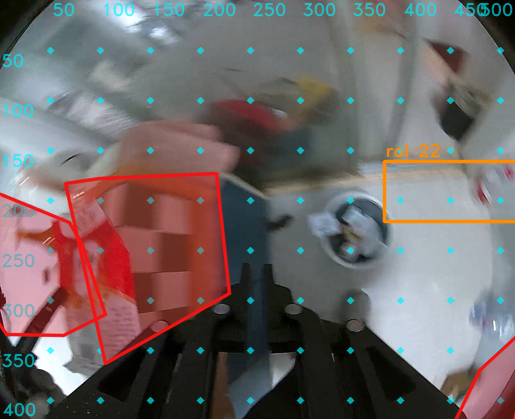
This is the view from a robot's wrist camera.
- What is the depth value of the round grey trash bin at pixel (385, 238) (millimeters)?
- About 538 mm from the camera.
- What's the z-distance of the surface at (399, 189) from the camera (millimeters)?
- The camera is 726 mm from the surface at (399, 189).
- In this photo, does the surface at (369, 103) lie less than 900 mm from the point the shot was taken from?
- Yes
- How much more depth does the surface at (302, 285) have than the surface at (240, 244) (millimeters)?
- Estimated 214 mm.
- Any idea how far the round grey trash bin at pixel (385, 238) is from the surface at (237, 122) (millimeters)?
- It comes to 577 mm.
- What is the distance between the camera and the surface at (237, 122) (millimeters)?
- The depth is 512 mm.
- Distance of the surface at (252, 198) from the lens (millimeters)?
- The surface at (252, 198) sits about 765 mm away.
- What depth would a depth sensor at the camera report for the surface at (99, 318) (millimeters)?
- Around 126 mm.
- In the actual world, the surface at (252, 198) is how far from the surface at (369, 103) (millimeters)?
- The distance is about 535 mm.
